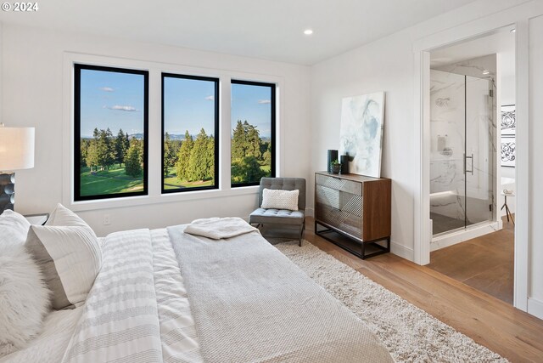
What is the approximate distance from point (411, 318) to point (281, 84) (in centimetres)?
357

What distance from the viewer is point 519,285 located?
229 cm

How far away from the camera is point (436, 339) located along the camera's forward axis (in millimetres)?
1905

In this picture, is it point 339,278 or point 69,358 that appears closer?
point 69,358

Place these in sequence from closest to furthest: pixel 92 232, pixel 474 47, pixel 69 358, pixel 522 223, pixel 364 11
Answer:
pixel 69 358 < pixel 92 232 < pixel 522 223 < pixel 364 11 < pixel 474 47

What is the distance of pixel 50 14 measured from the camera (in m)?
2.80

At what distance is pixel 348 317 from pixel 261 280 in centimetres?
47

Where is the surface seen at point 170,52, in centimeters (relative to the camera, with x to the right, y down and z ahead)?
(-129, -166, 376)

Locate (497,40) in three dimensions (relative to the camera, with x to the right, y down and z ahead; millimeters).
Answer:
(2628, -1637, 3396)

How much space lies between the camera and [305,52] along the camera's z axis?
4027mm

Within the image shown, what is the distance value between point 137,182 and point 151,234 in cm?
190

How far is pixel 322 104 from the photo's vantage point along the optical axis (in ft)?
14.9

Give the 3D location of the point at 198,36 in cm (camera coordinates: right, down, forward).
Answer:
(-85, -170, 344)

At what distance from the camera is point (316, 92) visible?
4.68 metres

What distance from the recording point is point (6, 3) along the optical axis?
2.61m

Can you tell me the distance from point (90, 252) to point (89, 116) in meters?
2.70

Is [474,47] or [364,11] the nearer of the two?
[364,11]

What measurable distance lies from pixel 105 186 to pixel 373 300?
3.37 m

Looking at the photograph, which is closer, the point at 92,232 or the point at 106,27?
the point at 92,232

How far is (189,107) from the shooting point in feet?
13.6

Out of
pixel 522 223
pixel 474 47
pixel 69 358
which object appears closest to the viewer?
pixel 69 358

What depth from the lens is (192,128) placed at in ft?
13.7

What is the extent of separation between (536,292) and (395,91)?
7.38 ft
